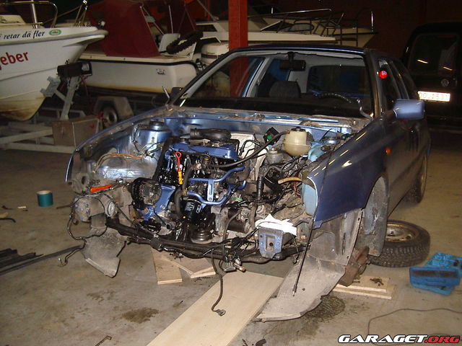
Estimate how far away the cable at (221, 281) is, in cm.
266.8
